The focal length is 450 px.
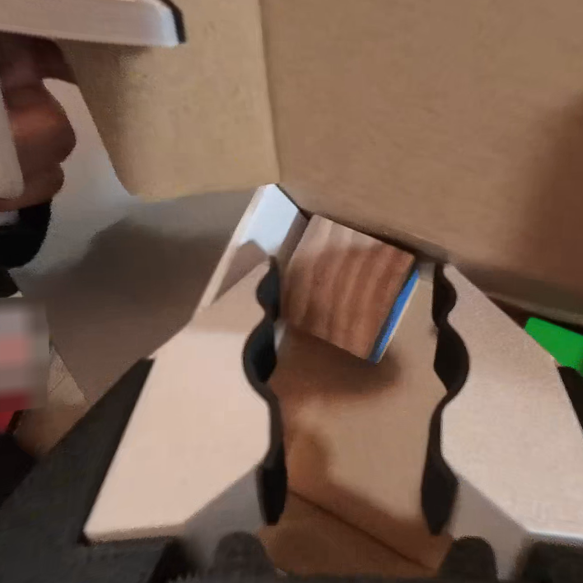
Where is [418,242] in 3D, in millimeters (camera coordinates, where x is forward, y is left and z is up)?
(136, -41, 15)

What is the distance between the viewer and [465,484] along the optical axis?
0.064m

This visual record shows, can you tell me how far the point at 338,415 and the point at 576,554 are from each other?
0.430 ft

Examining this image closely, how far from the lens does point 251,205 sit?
15.3cm

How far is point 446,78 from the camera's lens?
9.2 cm

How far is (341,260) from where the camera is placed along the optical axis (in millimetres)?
150

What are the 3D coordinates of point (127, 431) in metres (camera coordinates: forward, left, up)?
(0.081, 0.027, -0.024)

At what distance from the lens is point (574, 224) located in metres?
0.099

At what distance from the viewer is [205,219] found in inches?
8.79

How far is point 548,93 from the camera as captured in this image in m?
0.082

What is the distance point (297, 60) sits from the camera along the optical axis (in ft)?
0.360

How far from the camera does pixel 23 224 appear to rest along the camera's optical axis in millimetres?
184

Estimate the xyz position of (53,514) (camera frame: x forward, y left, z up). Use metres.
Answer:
(0.069, 0.033, -0.032)
